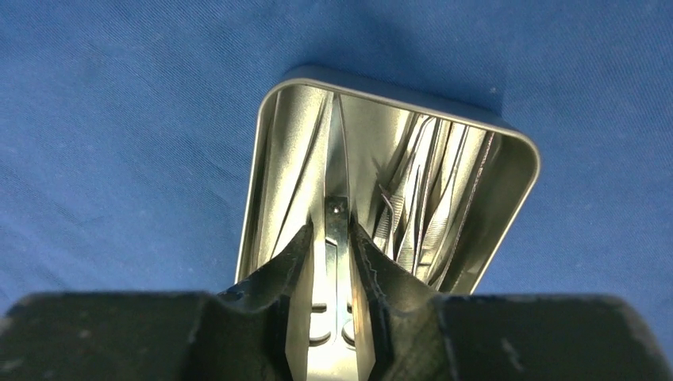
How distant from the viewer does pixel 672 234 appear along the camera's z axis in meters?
0.142

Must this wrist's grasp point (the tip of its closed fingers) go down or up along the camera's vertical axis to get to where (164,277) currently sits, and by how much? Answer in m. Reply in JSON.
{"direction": "down", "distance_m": 0.024}

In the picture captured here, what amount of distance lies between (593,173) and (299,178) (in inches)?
4.47

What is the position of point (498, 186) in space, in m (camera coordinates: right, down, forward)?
(0.061, -0.002, 0.128)

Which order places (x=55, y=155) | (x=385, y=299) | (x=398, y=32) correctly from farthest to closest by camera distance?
(x=55, y=155) > (x=398, y=32) > (x=385, y=299)

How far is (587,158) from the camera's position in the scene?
0.127 m

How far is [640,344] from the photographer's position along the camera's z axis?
0.031 metres

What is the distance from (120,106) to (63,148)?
32 millimetres

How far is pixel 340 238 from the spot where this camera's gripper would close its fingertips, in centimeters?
0.7

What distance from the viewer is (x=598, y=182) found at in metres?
0.132

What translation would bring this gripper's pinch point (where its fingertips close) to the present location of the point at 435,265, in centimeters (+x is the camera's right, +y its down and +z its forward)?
(4.7, 1.7, 0.6)

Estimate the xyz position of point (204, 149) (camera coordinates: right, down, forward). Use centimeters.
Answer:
(-5.0, -1.6, 13.2)

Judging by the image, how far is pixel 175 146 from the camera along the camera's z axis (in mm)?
131

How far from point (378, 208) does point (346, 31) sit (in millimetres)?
71

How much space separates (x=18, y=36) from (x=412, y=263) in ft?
0.556

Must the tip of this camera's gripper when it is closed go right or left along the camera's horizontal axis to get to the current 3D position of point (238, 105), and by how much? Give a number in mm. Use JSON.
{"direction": "left", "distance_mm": 33}

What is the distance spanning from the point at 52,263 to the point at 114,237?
3.7cm

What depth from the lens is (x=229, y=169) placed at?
13.5 cm

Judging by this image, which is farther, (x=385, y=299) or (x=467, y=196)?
(x=467, y=196)

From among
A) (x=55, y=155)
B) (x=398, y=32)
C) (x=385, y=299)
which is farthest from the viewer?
(x=55, y=155)

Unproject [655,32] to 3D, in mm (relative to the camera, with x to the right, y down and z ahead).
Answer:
(100, -50, 107)

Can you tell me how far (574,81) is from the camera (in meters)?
0.114

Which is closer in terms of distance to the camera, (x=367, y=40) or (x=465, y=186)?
(x=367, y=40)

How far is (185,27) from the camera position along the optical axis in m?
0.111

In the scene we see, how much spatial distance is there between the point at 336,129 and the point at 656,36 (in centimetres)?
10.6

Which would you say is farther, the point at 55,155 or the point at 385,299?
the point at 55,155

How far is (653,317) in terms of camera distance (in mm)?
165
